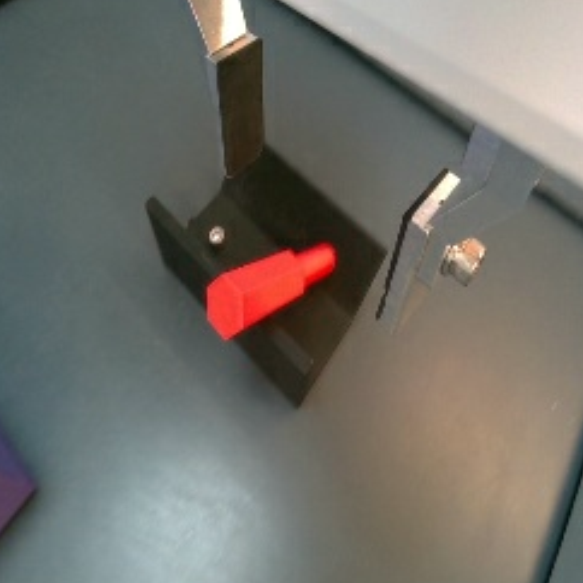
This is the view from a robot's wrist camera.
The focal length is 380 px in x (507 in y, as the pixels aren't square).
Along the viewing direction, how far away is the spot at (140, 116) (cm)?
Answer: 30.9 cm
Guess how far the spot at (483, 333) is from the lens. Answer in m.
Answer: 0.258 m
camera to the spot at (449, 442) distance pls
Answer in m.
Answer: 0.229 m
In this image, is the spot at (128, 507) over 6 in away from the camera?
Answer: yes
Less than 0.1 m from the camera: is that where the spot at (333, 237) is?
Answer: no
